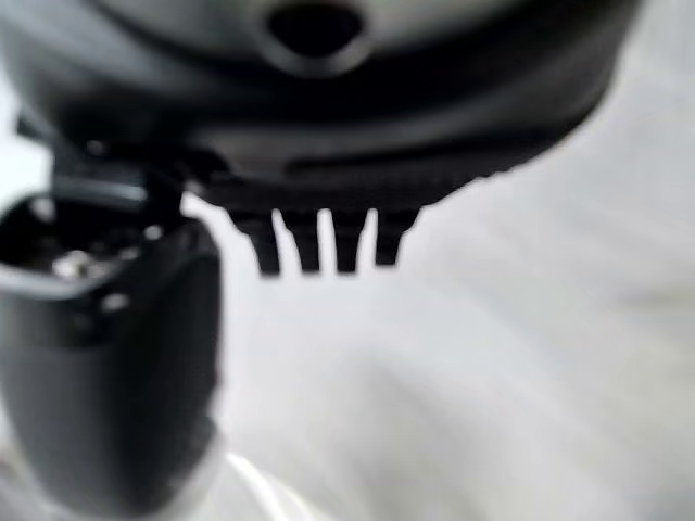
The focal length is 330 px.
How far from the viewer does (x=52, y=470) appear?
0.09 metres

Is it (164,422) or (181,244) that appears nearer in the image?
(181,244)

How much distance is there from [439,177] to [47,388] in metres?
0.10

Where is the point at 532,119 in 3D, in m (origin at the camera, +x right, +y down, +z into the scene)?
(0.040, -0.032, 0.070)

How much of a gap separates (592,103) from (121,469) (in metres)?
0.16

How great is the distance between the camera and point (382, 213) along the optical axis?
0.373ft

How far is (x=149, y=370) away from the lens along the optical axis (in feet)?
0.21

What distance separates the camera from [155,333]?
6.3 cm

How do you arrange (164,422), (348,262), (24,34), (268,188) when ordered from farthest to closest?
(348,262)
(164,422)
(268,188)
(24,34)

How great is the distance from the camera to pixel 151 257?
5.9cm

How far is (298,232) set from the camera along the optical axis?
4.42 inches

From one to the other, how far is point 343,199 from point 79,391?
2.82 inches

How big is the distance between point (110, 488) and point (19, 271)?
0.238ft

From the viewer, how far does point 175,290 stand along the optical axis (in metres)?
0.06

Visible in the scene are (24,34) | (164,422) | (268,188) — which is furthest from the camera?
(164,422)

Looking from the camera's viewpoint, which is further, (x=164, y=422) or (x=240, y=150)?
(x=164, y=422)

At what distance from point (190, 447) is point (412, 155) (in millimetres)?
108

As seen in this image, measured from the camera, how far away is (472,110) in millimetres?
63

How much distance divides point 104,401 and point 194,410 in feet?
0.08

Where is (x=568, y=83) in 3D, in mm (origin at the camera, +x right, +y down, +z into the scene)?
(46, -39, 67)

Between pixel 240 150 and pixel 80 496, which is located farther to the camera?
pixel 80 496

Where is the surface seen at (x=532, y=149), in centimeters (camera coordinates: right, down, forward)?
(4.2, -2.8, 7.4)

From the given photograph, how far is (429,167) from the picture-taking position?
0.219ft
